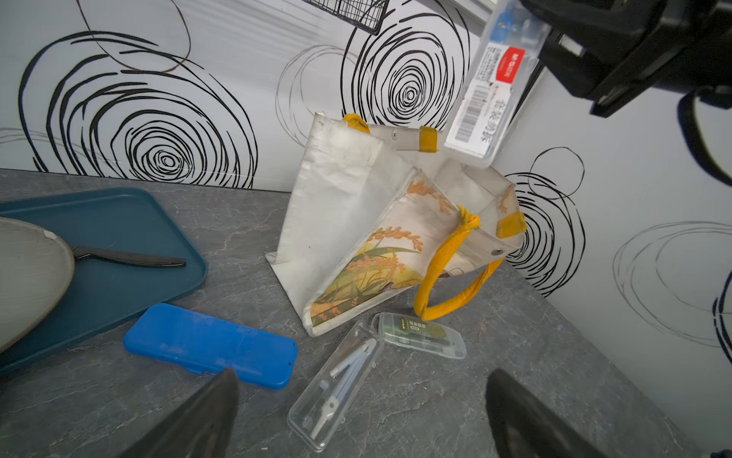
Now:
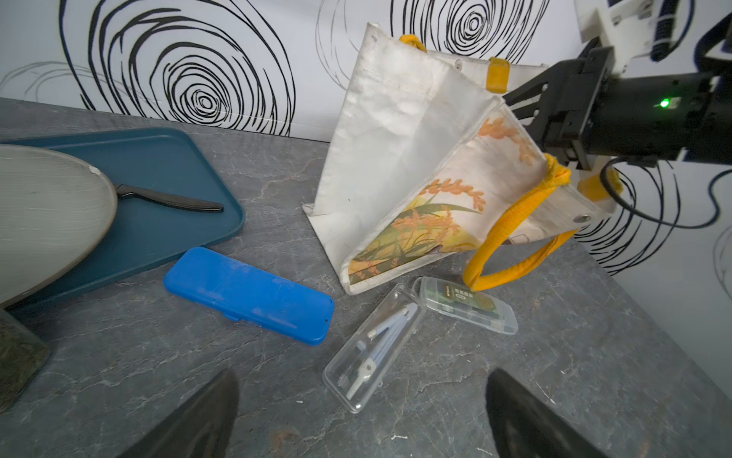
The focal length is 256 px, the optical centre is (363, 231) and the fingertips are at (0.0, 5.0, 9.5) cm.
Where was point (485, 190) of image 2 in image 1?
[420, 234]
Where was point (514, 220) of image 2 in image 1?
[444, 257]
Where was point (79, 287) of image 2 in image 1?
[28, 357]
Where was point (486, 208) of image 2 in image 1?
[424, 249]
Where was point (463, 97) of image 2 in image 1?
[393, 166]
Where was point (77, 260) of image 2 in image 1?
[29, 328]
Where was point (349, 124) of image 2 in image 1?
[305, 185]
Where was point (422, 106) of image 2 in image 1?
[365, 169]
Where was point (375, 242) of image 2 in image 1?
[333, 285]
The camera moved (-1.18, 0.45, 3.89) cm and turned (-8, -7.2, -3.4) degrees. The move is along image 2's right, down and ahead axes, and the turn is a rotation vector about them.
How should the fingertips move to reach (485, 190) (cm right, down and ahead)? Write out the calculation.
Match in image 1: (420, 234)
Lens distortion: small
Corrected for the turn = (420, 234) rotated by (8, 7.2, 3.4) degrees = (456, 202)
Disparity in x = 456 - 485 = -29 px
Pixels from centre = 456 - 363 = 93 px
Depth = (focal length × move right - pixels from centre × move ahead) / disparity = (256 × (-1.18) - 93 × 3.89) / (-29) = (-302.08 - 361.77) / (-29) = -663.85 / (-29) = 22.9 cm
Right of the camera ≈ 10.9 cm
Down from the camera ≈ -3.4 cm
From the fingertips = (right, down, depth) - fingertips = (10.9, -3.4, 22.9) - (0.0, 5.0, 9.5) = (10.9, -8.4, 13.4) cm
Is that point where the fingertips would close? no
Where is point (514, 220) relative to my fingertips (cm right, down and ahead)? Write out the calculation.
Match in image 1: (444, 257)
Lens distortion: small
Corrected for the turn = (444, 257) rotated by (8, 7.2, 3.4) degrees = (480, 227)
Disparity in x = 480 - 514 = -34 px
Pixels from centre = 480 - 363 = 117 px
Depth = (focal length × move right - pixels from centre × move ahead) / disparity = (256 × (-1.18) - 117 × 3.89) / (-34) = (-302.08 - 455.13) / (-34) = -757.21 / (-34) = 22.3 cm
Right of the camera = (x - centre x) × depth / focal length = (514 - 363) × 22.3 / 256 = 13.2 cm
Down from the camera = (y - centre y) × depth / focal length = (220 - 231) × 22.3 / 256 = -1.0 cm
From the fingertips = (right, down, depth) - fingertips = (13.2, -1.0, 22.3) - (0.0, 5.0, 9.5) = (13.2, -6.0, 12.8) cm
Is that point where the fingertips would close? no
